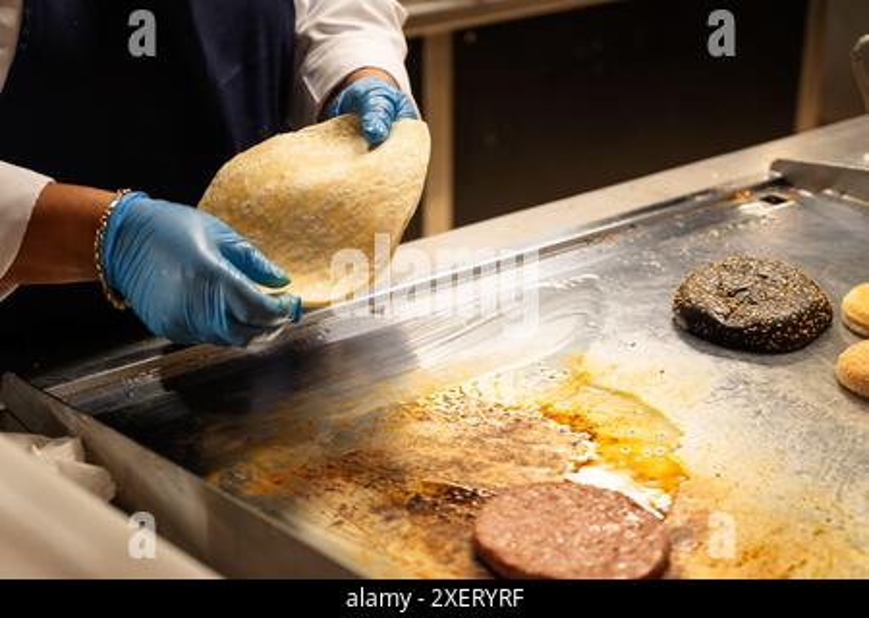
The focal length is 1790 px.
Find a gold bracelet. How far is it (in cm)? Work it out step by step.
Pixel: (99, 252)
Edges: (109, 302), (120, 190)
Apparent span = sqrt((120 - 109)^2 + (302 - 190)^2) = 113 px
Physical span ≈ 8.6 cm
Distance = focal length * physical span / apparent span = 1790 * 8.6 / 113 = 136.2 cm
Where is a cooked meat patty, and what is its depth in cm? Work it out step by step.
Pixel: (570, 533)
Edges: (474, 528), (669, 541)
Apparent span = sqrt((669 - 474)^2 + (541 - 528)^2) = 195 px
Physical span ≈ 13.1 cm
Distance = focal length * physical span / apparent span = 1790 * 13.1 / 195 = 120.3 cm
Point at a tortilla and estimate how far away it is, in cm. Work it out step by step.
Pixel: (325, 201)
Edges: (199, 207), (423, 178)
Apparent span = sqrt((423 - 199)^2 + (207 - 178)^2) = 226 px
Physical span ≈ 17.2 cm
Distance = focal length * physical span / apparent span = 1790 * 17.2 / 226 = 136.2 cm
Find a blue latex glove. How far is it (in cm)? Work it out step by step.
Pixel: (192, 275)
Edges: (107, 226), (298, 319)
Apparent span = sqrt((298 - 107)^2 + (319 - 226)^2) = 212 px
Physical span ≈ 15.4 cm
Distance = focal length * physical span / apparent span = 1790 * 15.4 / 212 = 130.0 cm
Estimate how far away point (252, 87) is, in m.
1.622
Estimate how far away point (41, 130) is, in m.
1.491
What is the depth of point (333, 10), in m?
1.674
